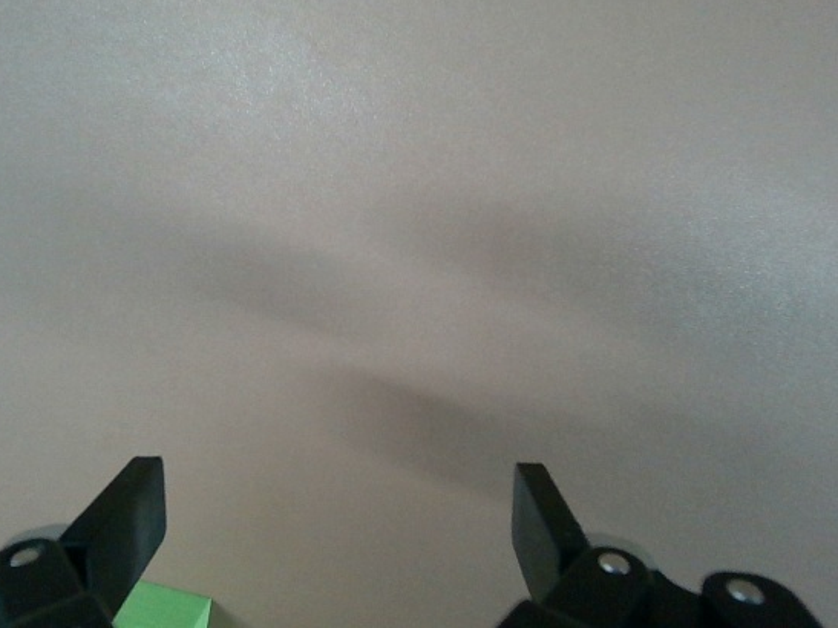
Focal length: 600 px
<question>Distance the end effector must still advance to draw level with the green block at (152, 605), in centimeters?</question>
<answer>11.2</answer>
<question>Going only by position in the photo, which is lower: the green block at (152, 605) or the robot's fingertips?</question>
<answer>the green block at (152, 605)</answer>
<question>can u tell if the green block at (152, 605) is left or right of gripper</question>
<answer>left</answer>
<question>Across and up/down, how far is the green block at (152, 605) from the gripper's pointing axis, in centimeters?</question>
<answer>9.9 to the left, 11.2 down</answer>
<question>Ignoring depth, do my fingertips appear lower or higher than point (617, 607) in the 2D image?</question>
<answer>higher</answer>
